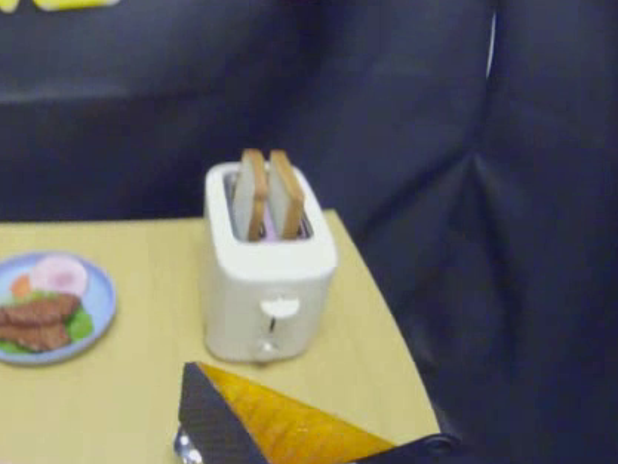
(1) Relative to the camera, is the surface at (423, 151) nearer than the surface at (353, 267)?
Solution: no
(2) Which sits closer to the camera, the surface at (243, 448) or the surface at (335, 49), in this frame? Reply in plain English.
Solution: The surface at (243, 448) sits closer.
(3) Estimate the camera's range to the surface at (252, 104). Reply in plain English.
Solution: 80.9 cm or so.
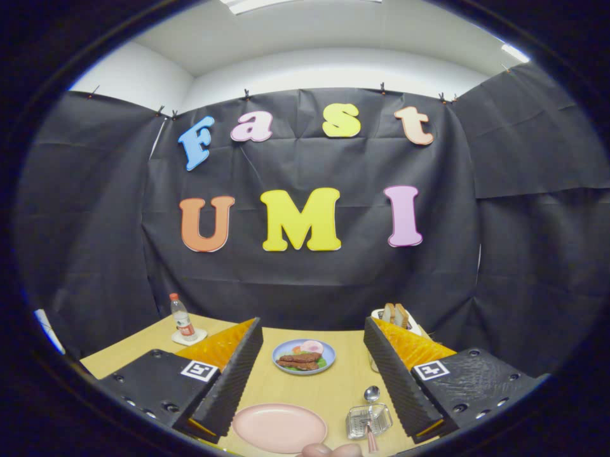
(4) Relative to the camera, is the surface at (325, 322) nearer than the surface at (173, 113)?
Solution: yes
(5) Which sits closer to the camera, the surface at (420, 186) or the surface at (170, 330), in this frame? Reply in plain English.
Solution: The surface at (170, 330) sits closer.
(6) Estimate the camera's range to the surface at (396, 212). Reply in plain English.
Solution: 83.6 cm or so.
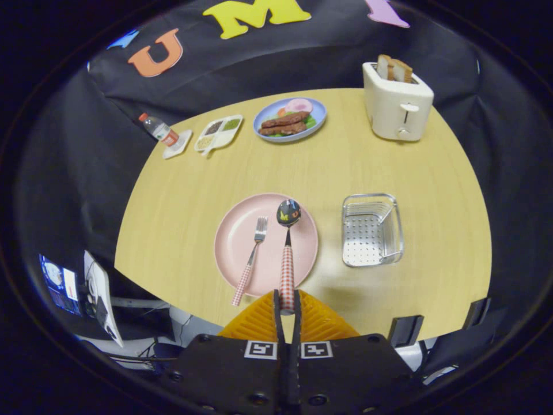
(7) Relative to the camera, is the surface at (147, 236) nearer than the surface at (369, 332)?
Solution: no
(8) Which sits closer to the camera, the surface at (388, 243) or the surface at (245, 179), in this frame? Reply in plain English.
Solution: The surface at (388, 243) sits closer.
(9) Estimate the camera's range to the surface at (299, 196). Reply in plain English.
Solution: 35.1 cm or so.
